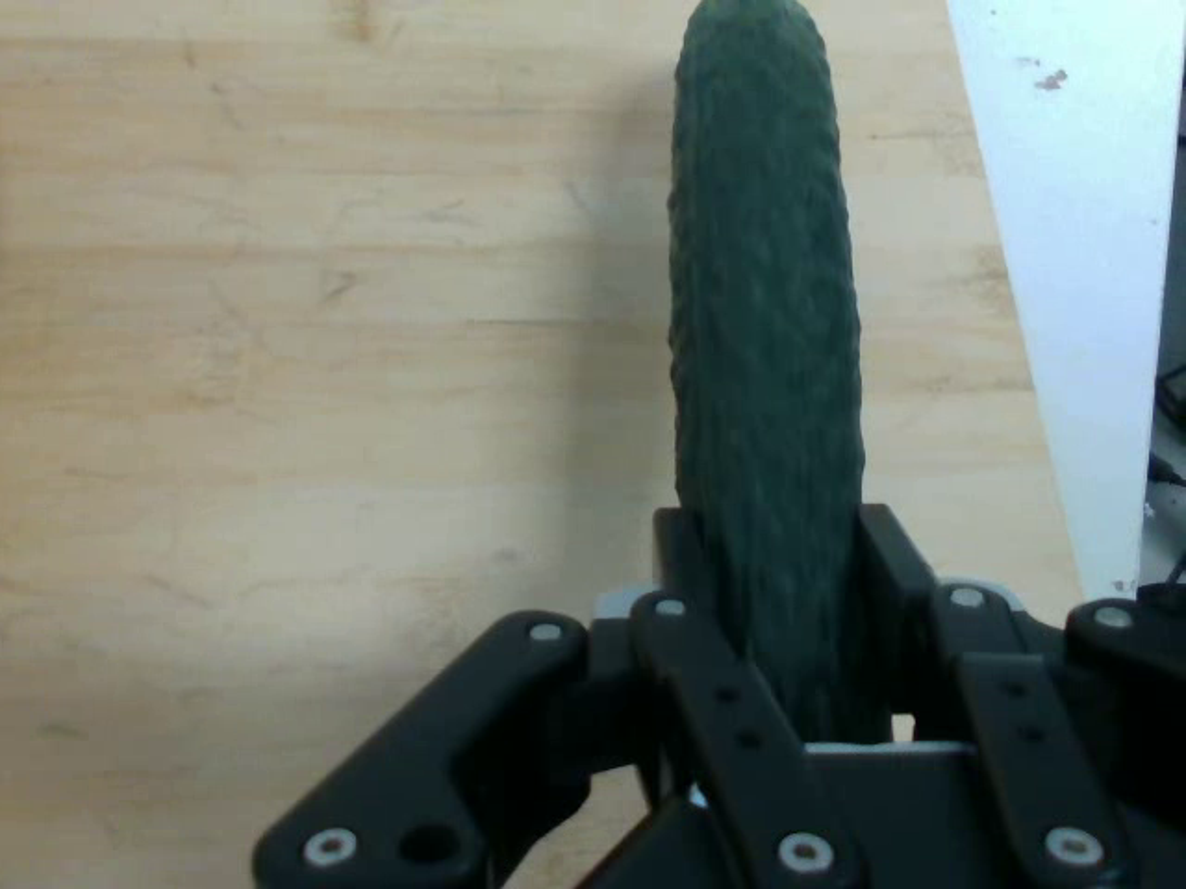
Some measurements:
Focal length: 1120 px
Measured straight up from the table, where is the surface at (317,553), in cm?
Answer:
0 cm
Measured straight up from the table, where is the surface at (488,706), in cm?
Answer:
14 cm
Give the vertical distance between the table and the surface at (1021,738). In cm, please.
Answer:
16 cm
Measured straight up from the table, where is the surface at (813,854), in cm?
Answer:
17 cm
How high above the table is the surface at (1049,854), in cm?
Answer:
17 cm
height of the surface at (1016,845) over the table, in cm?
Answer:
17 cm
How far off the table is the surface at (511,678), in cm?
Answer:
13 cm
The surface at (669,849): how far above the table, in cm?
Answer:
16 cm
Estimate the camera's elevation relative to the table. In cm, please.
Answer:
27 cm
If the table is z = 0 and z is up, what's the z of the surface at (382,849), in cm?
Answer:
16 cm
